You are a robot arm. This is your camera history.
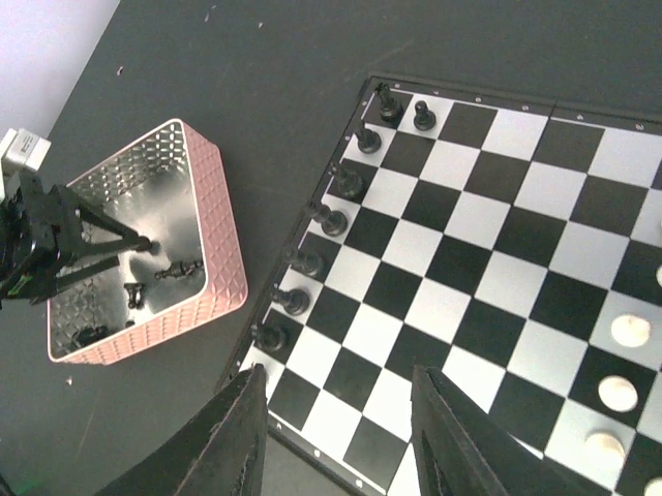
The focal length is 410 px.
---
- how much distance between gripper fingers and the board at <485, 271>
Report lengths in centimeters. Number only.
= 17.9
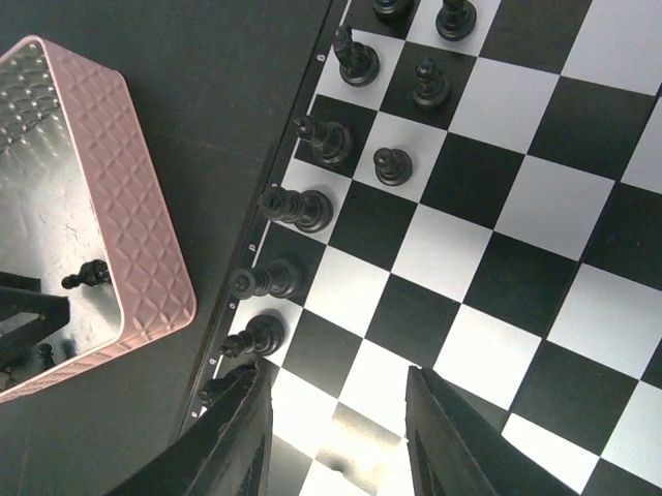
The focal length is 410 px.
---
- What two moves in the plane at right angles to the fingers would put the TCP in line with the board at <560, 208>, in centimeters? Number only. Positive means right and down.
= [8.3, -2.0]
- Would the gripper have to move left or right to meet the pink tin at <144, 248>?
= left
